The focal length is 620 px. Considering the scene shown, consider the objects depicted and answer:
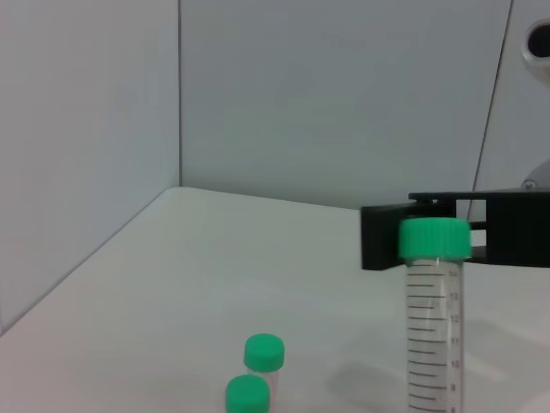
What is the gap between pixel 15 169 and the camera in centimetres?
48.9

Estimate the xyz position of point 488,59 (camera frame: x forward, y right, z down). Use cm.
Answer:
(70.3, 23.9, -16.4)

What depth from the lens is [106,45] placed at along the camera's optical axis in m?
0.60

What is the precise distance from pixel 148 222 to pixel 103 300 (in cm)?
16.8

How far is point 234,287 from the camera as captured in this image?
596 millimetres

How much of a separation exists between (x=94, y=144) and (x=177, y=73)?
215mm

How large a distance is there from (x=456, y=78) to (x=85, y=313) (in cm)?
47.8

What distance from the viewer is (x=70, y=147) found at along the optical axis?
1.845ft

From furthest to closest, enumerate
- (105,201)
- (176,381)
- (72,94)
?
(105,201) → (72,94) → (176,381)

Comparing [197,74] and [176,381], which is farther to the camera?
[197,74]

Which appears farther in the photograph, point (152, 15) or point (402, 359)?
point (152, 15)

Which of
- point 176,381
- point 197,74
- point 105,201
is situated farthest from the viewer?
point 197,74

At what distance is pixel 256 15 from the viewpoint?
74.2 cm

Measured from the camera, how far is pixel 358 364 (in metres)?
0.50

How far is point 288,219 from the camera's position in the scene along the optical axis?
750 millimetres

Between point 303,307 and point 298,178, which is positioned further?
point 298,178

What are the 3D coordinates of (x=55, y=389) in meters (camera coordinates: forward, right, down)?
(0.446, -0.157, 0.131)

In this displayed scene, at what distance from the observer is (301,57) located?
0.75m

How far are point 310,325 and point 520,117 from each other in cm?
36.8

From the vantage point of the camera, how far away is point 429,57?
0.72 m

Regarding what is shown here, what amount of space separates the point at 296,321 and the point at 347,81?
327mm

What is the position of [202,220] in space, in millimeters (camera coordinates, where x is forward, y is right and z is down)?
(727, -85, 17)

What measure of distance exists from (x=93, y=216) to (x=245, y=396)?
388mm
